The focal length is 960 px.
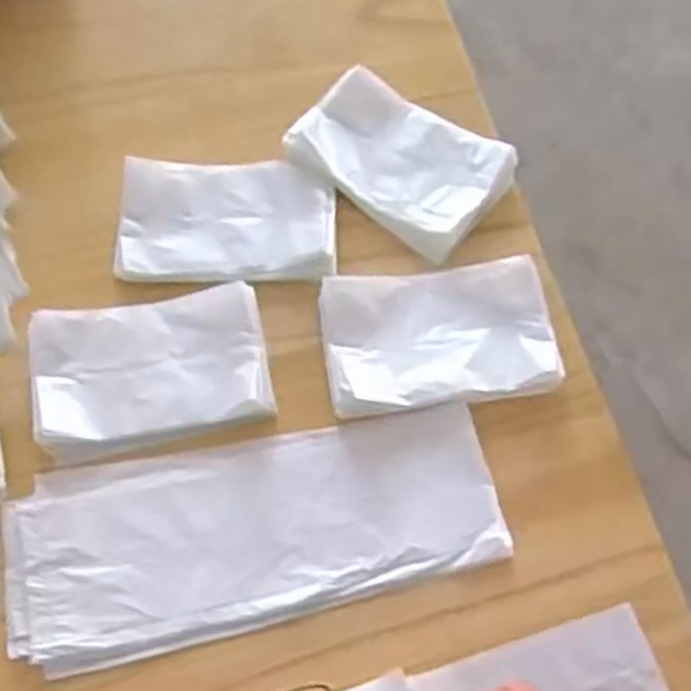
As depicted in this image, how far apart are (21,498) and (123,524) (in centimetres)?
5.5

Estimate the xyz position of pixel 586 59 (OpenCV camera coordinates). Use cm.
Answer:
(31.3, -37.1, 124.6)

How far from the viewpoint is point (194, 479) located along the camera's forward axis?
528 millimetres

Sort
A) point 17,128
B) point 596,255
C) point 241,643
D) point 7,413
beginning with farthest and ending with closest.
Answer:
point 596,255 → point 17,128 → point 7,413 → point 241,643

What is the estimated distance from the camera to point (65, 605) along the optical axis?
1.625 ft

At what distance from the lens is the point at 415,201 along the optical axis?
596mm

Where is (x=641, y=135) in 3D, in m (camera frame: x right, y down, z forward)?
(0.368, -0.261, 1.193)

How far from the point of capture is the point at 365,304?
56.1 cm

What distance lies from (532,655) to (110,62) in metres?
0.454

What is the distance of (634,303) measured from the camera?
3.620 feet

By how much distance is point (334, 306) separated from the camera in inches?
22.04

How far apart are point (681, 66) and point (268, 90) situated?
81.6 cm

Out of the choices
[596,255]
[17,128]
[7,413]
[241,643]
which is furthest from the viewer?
[596,255]

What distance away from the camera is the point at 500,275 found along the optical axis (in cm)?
56.3

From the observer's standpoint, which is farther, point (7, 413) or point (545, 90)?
point (545, 90)

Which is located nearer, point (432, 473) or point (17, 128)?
point (432, 473)

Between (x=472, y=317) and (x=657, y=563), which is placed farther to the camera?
(x=472, y=317)

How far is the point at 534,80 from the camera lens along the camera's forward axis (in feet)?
4.071

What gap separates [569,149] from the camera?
121.0 centimetres

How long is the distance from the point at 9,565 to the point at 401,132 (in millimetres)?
346

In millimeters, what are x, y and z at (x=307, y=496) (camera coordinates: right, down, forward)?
(-20, 81, 520)

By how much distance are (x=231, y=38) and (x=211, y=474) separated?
12.14 inches

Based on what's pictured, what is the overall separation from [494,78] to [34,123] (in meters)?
0.777
